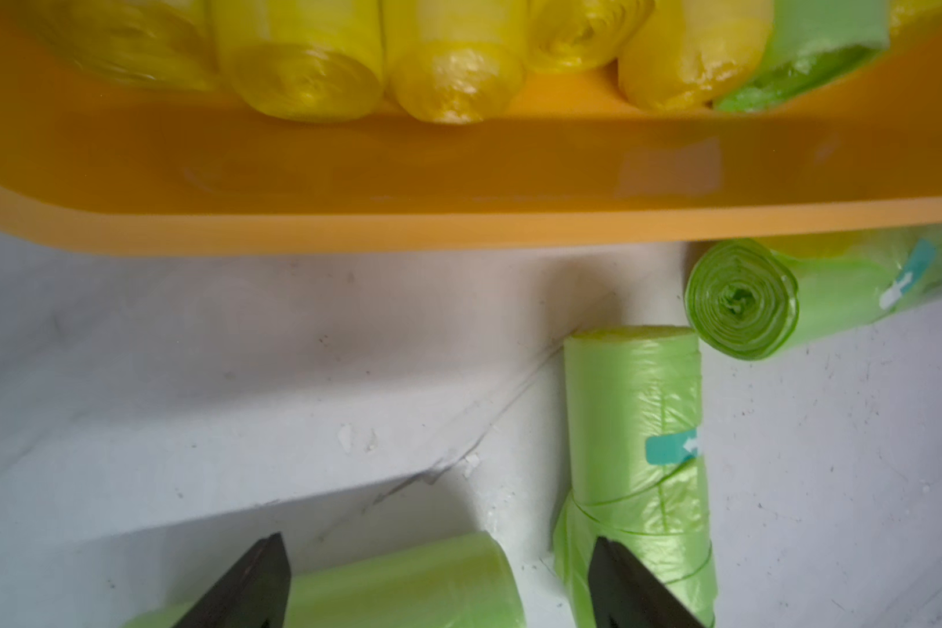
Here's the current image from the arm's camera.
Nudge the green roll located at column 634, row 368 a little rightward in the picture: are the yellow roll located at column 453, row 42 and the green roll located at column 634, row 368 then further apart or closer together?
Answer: Further apart
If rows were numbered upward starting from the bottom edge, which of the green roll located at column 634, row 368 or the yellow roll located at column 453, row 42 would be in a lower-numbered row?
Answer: The green roll
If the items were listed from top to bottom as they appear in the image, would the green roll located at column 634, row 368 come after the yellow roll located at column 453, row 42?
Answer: Yes
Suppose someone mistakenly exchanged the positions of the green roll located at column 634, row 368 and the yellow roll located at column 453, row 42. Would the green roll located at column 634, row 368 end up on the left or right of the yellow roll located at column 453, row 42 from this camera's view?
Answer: Left
